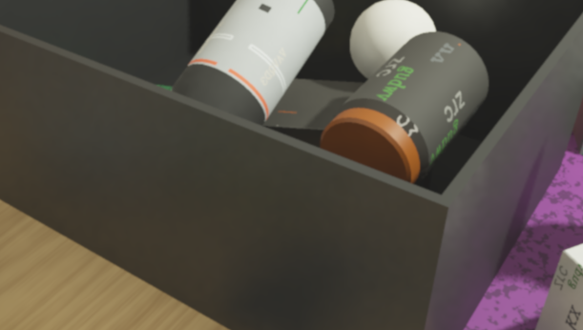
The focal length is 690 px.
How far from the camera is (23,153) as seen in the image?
493 millimetres

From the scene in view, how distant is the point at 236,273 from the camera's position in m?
0.417

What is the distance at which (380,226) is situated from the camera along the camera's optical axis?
12.87 inches

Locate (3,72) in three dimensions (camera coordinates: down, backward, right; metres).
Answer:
(-0.061, -0.451, -0.191)

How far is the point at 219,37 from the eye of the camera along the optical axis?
18.44 inches

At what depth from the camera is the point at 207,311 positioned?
0.460m

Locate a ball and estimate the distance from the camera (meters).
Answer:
[385, 32], 0.512 meters

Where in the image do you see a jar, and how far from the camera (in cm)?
(410, 107), 41.4 cm

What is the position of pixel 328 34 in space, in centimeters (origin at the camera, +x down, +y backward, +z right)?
(-12.4, -65.9, 3.5)

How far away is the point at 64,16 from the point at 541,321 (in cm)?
44.5

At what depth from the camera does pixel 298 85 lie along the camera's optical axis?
1.797ft

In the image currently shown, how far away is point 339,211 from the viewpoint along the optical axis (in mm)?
337

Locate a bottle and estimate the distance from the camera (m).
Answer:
[260, 43], 0.464 m

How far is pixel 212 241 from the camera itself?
41.4 centimetres
